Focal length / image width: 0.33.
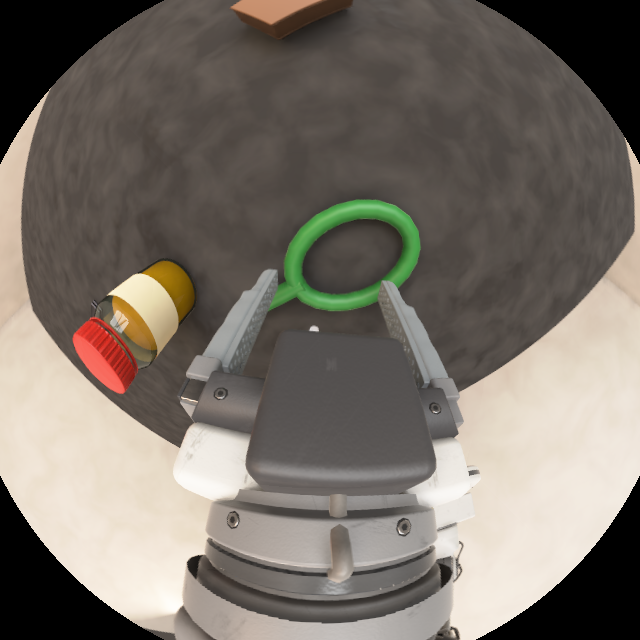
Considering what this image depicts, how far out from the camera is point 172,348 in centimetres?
26.9

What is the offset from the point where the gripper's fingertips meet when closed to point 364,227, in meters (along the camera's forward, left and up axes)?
(0.002, -0.031, 0.050)

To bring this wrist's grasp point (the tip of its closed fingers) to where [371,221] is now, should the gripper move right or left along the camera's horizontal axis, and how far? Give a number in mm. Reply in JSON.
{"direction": "right", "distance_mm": 36}

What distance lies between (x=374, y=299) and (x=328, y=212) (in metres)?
0.086

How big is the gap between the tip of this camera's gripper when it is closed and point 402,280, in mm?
67

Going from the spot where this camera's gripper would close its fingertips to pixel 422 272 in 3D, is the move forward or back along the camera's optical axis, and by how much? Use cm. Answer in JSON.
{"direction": "forward", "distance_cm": 2.1}

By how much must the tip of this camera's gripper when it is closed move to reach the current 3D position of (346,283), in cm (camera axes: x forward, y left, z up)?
(3.4, -1.8, 0.6)

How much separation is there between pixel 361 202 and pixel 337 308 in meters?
0.096

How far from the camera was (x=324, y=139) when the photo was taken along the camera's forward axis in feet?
0.411

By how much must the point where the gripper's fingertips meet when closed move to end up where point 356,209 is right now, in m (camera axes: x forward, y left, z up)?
(-0.021, -0.020, 0.055)

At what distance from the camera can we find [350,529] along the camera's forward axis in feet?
0.076

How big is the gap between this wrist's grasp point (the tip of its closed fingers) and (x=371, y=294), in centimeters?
4.5

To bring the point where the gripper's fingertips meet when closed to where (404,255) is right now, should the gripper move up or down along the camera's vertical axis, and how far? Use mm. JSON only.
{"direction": "up", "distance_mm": 27}

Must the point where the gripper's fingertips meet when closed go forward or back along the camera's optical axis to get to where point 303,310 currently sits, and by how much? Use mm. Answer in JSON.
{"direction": "forward", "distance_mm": 54}

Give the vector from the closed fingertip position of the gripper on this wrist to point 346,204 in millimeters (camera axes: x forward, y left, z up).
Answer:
(-20, -13, 59)

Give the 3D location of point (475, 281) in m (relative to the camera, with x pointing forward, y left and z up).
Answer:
(0.187, -0.168, 0.042)

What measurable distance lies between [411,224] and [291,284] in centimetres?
11.3

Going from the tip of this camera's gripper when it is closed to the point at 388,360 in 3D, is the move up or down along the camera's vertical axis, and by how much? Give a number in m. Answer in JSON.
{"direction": "down", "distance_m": 0.037}

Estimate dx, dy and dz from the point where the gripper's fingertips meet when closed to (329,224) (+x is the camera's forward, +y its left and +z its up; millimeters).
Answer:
(-13, 0, 45)

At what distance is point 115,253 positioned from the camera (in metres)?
0.179
